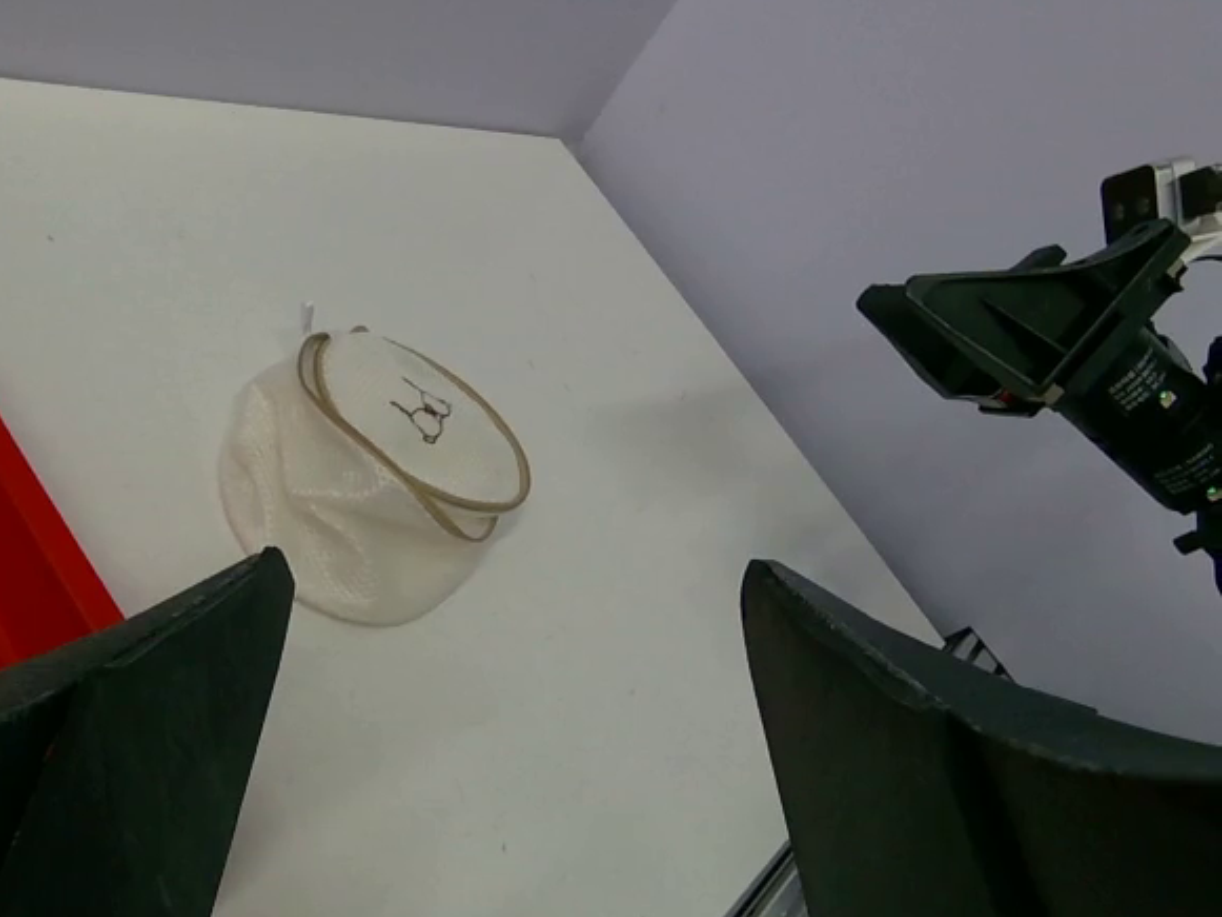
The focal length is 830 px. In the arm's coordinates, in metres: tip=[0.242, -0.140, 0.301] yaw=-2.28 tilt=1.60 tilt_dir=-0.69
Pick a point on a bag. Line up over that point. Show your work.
Bag: pixel (369, 467)
Going straight down, the gripper lands at: (160, 915)
Offset right in the picture ≈ 0.034 m
Offset up in the picture ≈ 0.224 m
Picture right, in the arm's axes = (cos(yaw), sin(yaw)) = (cos(-2.28), sin(-2.28)) = (-0.651, -0.759)
Picture up, in the arm's axes = (-sin(yaw), cos(yaw)) = (0.759, -0.651)
Move = offset right × picture right + offset up × picture up = 0.034 × (-0.651, -0.759) + 0.224 × (0.759, -0.651) = (0.148, -0.172) m
Target = tip + move = (0.242, -0.140) + (0.148, -0.172) = (0.390, -0.312) m
Length of the move = √(0.148² + (-0.172)²) = 0.227 m
Already lined up (within 0.02 m)? 0.227 ≥ 0.02, so no
